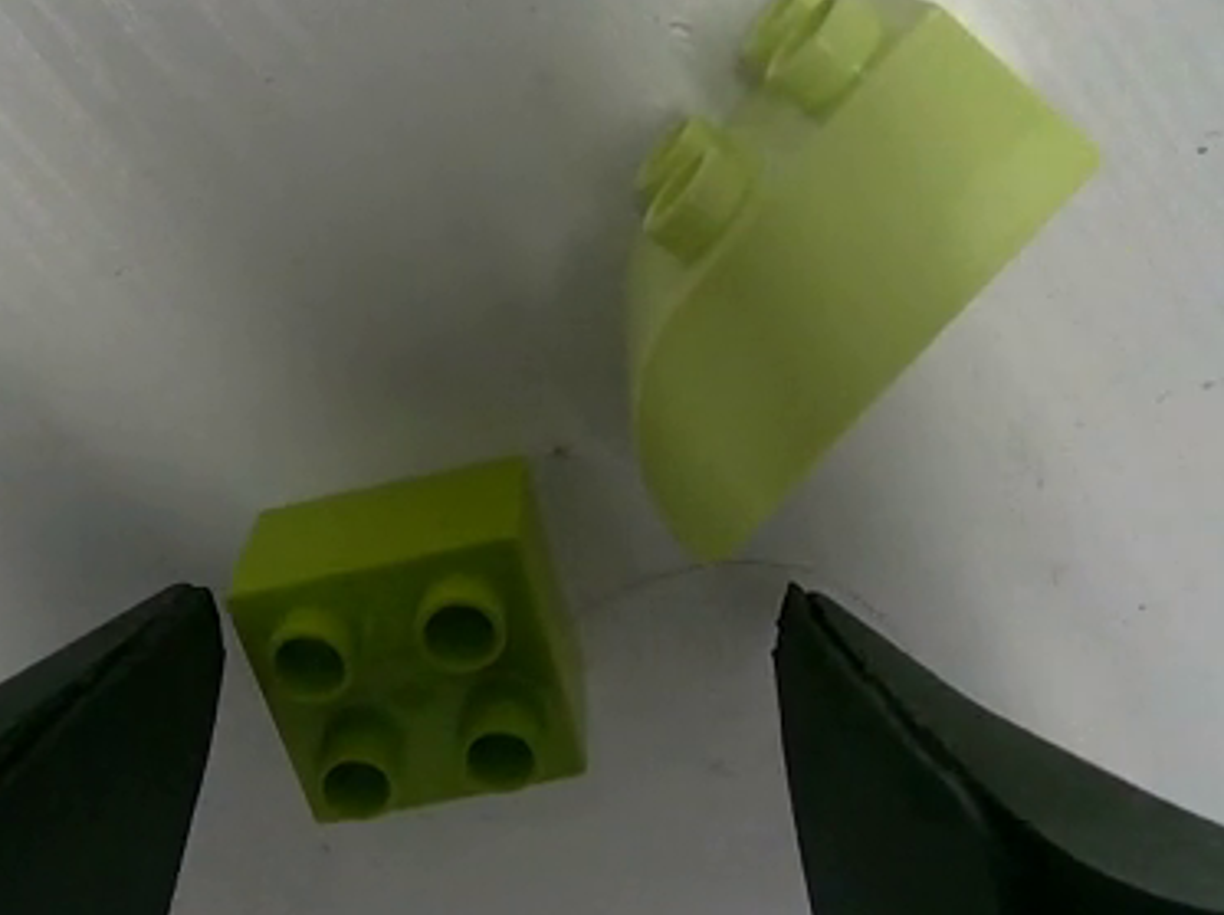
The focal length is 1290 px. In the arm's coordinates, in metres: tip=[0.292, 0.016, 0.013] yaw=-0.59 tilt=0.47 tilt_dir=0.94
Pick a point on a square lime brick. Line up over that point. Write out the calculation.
Square lime brick: at (401, 637)
Spot straight below the gripper: (494, 618)
Offset right in the picture: about -0.009 m
Offset up in the picture: about 0.006 m
Picture right, in the arm's axes = (cos(yaw), sin(yaw)) = (cos(-0.59), sin(-0.59)) = (0.831, -0.556)
Picture up, in the arm's axes = (-sin(yaw), cos(yaw)) = (0.556, 0.831)
Move = offset right * picture right + offset up * picture up = -0.009 * (0.831, -0.556) + 0.006 * (0.556, 0.831) = (-0.004, 0.010) m
New position = tip + move = (0.292, 0.016) + (-0.004, 0.010) = (0.288, 0.026) m
Length of the move = sqrt((-0.004)^2 + 0.010^2) = 0.011 m
Lined up before the move (within 0.02 m)? 0.011 < 0.02, so yes
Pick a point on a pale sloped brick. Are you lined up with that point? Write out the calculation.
Pale sloped brick: at (848, 260)
Spot straight below the gripper: (494, 618)
Offset right in the picture: about 0.029 m
Offset up in the picture: about 0.050 m
Picture right, in the arm's axes = (cos(yaw), sin(yaw)) = (cos(-0.59), sin(-0.59)) = (0.831, -0.556)
Picture up, in the arm's axes = (-sin(yaw), cos(yaw)) = (0.556, 0.831)
Move = offset right * picture right + offset up * picture up = 0.029 * (0.831, -0.556) + 0.050 * (0.556, 0.831) = (0.052, 0.025) m
New position = tip + move = (0.292, 0.016) + (0.052, 0.025) = (0.344, 0.041) m
Length of the move = sqrt(0.052^2 + 0.025^2) = 0.058 m
Lined up (within 0.02 m)? 0.058 >= 0.02, so no
